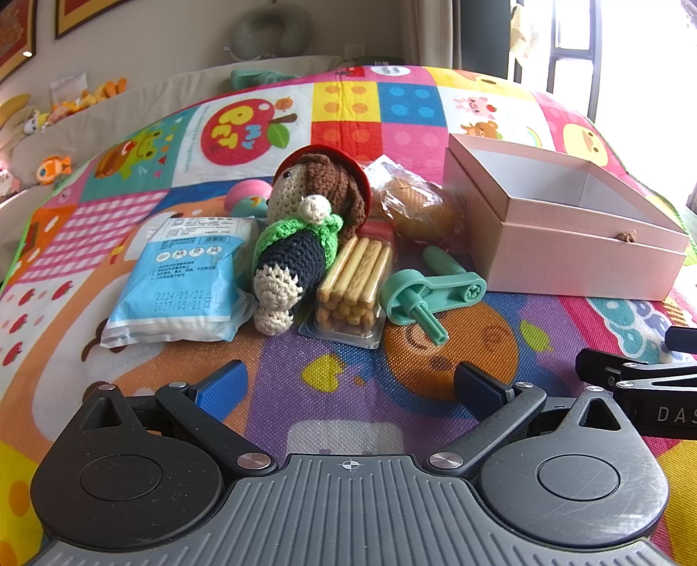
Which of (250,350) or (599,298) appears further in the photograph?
(599,298)

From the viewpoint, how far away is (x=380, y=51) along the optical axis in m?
1.043

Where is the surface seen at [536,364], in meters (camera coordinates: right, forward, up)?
(0.104, 0.157, -0.043)

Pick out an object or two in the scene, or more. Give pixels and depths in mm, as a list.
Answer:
- pink-teal toy (251, 202): 255 mm
- teal plastic crank toy (429, 296): 182 mm
- wrapped bread (414, 205): 218 mm
- crochet doll (301, 235): 161 mm
- red cap (349, 161): 206 mm
- blue-white packet (179, 283): 152 mm

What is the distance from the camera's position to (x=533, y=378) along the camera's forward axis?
150mm

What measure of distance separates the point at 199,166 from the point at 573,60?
315.4 cm

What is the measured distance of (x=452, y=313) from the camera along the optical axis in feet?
0.626

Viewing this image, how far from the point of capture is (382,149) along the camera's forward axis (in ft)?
1.359

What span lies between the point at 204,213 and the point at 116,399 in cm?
27.3

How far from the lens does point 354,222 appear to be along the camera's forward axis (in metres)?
0.194

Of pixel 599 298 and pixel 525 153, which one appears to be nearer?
pixel 599 298

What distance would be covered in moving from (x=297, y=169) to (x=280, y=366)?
0.122 meters

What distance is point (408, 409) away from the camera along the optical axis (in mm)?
140

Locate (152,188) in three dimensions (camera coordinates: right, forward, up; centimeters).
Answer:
(-28.3, 39.3, 14.2)

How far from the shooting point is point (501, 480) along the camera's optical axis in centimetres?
5.1

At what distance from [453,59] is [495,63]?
0.289 meters

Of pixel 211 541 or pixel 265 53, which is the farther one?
pixel 265 53

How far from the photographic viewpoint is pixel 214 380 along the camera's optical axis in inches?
4.40
